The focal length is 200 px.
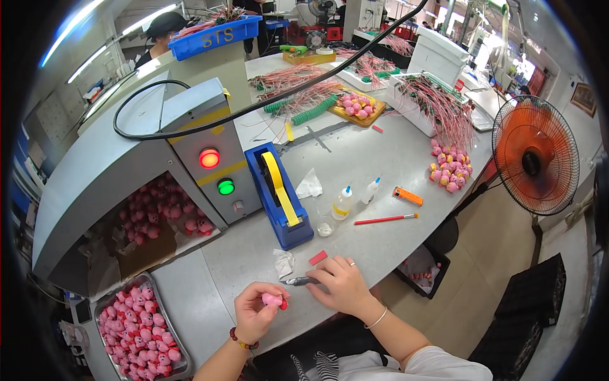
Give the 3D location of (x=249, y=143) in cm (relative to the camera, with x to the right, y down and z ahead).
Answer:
(-17.7, -16.1, 52.4)

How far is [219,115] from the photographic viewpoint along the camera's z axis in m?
0.190

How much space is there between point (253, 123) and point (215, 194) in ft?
1.193

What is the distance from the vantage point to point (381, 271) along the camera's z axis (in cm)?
37.0

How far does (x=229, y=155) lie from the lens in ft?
0.830

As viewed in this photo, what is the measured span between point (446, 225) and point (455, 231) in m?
0.111

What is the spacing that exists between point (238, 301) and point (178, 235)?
0.229m

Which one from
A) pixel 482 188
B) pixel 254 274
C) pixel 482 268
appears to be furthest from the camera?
pixel 482 268

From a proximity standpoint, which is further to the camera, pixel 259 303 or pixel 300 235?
pixel 300 235

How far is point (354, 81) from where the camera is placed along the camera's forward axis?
2.305ft

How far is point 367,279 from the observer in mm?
362

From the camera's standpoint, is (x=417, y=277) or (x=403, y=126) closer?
(x=403, y=126)

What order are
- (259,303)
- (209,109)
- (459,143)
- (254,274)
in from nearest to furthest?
1. (209,109)
2. (259,303)
3. (254,274)
4. (459,143)

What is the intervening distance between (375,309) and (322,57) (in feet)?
3.527

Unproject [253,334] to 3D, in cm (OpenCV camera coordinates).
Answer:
(-8.5, 19.5, 22.5)

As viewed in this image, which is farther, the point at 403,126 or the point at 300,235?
the point at 403,126

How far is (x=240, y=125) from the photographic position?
56.2 cm

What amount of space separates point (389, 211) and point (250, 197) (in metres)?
0.311

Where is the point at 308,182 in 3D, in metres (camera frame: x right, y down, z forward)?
(-0.007, -0.041, 0.460)

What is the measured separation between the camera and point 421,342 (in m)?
0.272

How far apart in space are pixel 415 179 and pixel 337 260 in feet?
1.089

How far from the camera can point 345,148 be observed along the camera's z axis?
20.67 inches

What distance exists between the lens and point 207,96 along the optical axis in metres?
0.175
